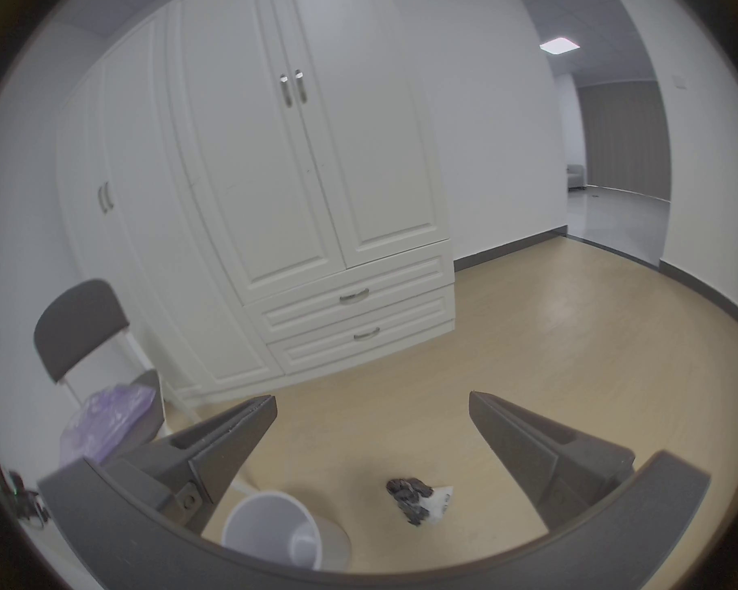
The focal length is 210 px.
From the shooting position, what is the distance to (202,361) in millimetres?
748

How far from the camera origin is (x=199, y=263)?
1.945 feet

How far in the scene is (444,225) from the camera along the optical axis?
27.87 inches

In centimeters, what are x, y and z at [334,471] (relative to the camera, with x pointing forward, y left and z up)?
(52.6, 10.7, -54.2)

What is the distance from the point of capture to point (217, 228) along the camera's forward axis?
0.56 metres

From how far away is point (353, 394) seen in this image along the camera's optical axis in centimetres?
78.7

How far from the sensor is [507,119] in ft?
3.32

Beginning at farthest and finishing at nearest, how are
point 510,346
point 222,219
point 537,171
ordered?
point 537,171 → point 510,346 → point 222,219

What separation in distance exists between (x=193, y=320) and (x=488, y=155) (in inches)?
73.05

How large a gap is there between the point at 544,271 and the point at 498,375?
3.086ft

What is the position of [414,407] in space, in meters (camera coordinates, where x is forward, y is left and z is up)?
(0.668, -0.157, -0.390)

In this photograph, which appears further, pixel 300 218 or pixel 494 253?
pixel 494 253

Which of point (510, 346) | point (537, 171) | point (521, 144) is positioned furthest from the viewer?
point (537, 171)

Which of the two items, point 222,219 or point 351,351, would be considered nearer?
point 222,219

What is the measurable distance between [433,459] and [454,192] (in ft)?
4.53

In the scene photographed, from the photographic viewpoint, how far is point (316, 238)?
2.130 ft

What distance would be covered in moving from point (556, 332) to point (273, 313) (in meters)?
1.17

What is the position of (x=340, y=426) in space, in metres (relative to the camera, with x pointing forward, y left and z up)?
(0.672, 0.100, -0.465)

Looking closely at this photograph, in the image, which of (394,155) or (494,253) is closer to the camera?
(394,155)

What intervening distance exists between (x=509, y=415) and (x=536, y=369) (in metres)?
0.83

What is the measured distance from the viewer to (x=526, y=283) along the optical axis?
42.86 inches

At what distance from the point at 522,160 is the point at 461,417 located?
1707 millimetres

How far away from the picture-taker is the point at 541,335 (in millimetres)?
744
